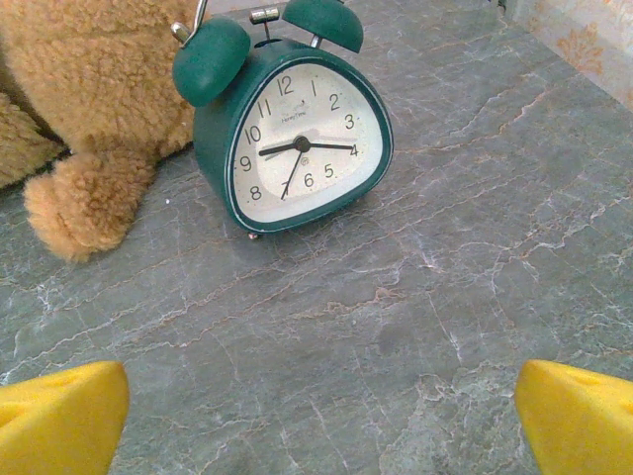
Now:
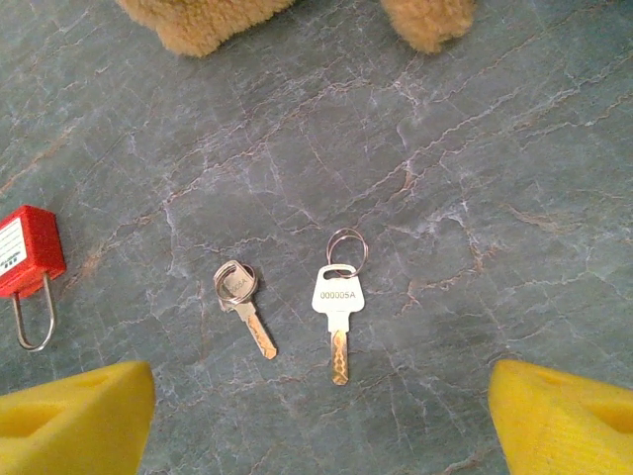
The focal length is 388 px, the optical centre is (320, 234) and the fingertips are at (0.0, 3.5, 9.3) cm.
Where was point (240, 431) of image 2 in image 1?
out of view
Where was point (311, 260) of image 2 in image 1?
out of view
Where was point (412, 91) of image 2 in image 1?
[50, 296]
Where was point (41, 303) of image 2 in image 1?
out of view
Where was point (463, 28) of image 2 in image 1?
[103, 243]
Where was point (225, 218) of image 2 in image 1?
out of view
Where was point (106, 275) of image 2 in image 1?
out of view
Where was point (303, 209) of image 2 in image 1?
out of view
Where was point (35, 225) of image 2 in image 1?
out of view
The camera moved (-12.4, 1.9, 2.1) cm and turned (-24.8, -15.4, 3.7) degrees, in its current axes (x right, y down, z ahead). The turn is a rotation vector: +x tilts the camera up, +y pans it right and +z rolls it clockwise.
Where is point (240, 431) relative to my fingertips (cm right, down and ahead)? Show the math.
In image 1: out of view, so can't triangulate
Depth ≈ 18.0 cm
Right of the camera ≈ -3.7 cm
Down from the camera ≈ 9.3 cm
Offset = (right, down, depth) - fingertips = (-3.7, 9.3, 18.0) - (0.0, 3.5, 9.3) = (-3.7, 5.8, 8.7) cm
Would closing now pinch that exact spot? no
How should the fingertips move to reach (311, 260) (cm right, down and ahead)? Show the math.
In image 1: out of view, so can't triangulate
Depth ≈ 18.8 cm
Right of the camera = (x - centre x) · depth / focal length = (311 - 320) · 18.8 / 388 = -0.4 cm
Down from the camera = (y - centre y) · depth / focal length = (260 - 234) · 18.8 / 388 = 1.3 cm
Offset = (right, down, depth) - fingertips = (-0.4, 1.3, 18.8) - (0.0, 3.5, 9.3) = (-0.4, -2.2, 9.5) cm
Would closing now pinch that exact spot? no
